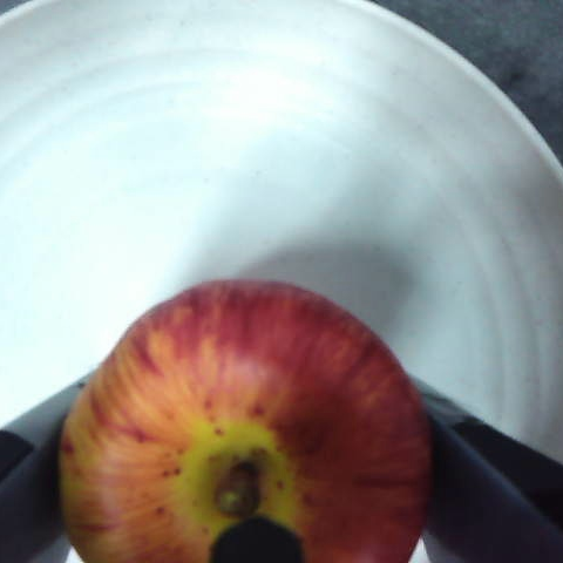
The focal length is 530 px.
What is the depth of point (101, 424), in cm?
8.7
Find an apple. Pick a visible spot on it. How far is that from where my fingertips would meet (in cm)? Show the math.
Where the fingertips would meet: pixel (248, 382), depth ≈ 13.4 cm
Apple: pixel (245, 401), depth ≈ 8.5 cm
Ahead = object depth − fingertip depth = 8.5 − 13.4 = -4.9 cm
Right of the fingertips ≈ 0.0 cm
Down from the fingertips ≈ -0.6 cm
Straight-line distance = √(ahead² + right² + down²) = √((-4.9)² + 0.0² + (-0.6)²) = 4.9 cm
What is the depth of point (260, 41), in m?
0.13
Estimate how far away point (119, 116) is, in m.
0.14
